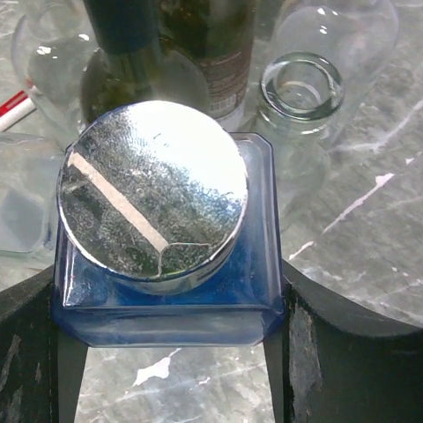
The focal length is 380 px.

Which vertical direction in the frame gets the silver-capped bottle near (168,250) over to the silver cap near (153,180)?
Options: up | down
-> up
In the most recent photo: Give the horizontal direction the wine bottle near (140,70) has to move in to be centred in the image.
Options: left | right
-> right
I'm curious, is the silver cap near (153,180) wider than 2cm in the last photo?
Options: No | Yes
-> Yes
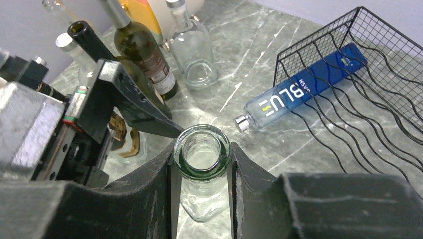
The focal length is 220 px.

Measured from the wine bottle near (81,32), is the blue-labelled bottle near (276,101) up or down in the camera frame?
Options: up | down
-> down
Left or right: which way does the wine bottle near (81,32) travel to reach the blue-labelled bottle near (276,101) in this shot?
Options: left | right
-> right
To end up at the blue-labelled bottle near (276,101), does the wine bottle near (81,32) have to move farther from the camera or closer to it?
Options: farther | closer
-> farther
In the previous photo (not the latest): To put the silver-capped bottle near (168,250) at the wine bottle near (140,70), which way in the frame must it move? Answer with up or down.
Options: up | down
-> up
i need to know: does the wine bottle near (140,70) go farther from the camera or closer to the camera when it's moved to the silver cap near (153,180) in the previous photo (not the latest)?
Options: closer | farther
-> closer
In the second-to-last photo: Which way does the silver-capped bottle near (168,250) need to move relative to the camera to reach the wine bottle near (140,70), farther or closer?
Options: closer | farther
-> farther
